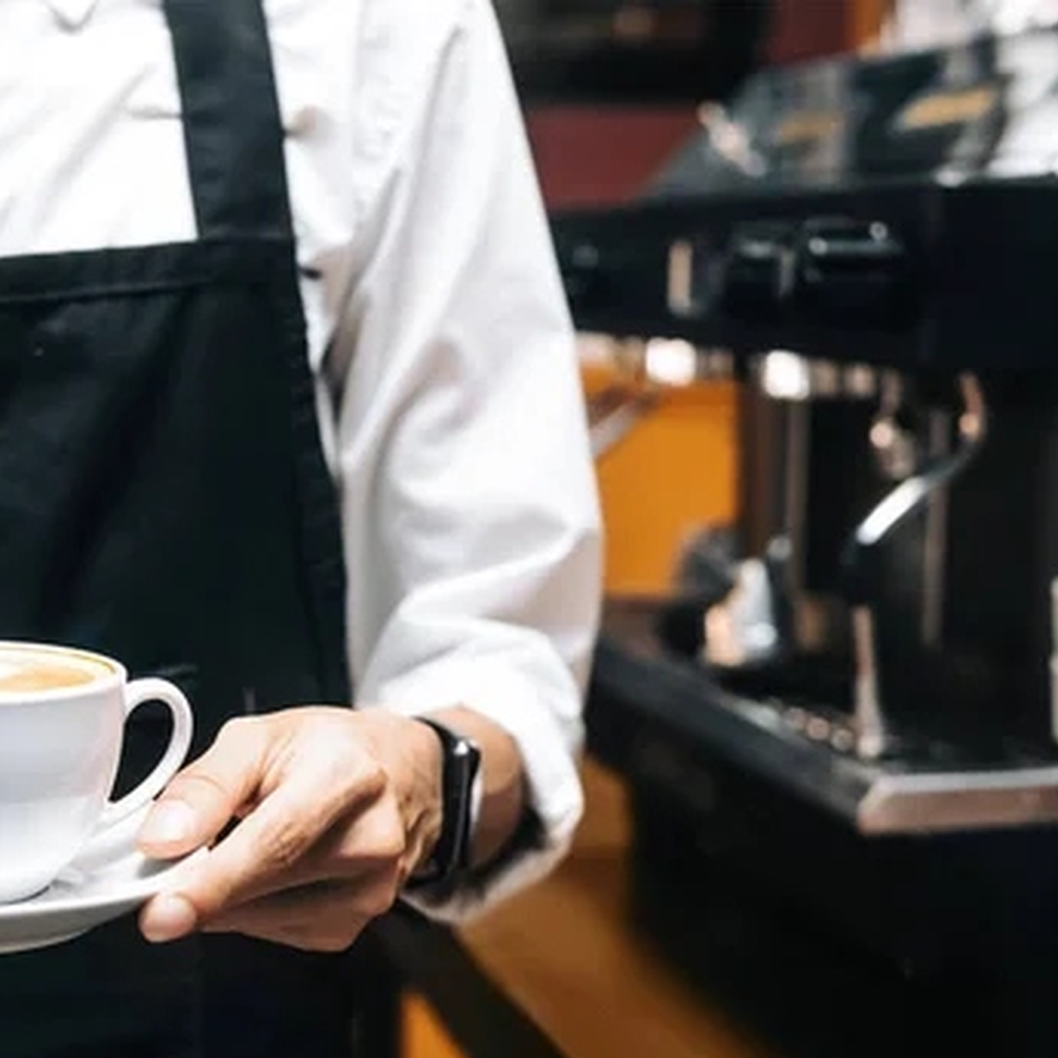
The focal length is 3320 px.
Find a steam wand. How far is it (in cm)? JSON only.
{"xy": [869, 571], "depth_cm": 157.3}
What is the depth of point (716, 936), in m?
1.796
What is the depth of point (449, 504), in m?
1.302
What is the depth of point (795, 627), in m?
1.881
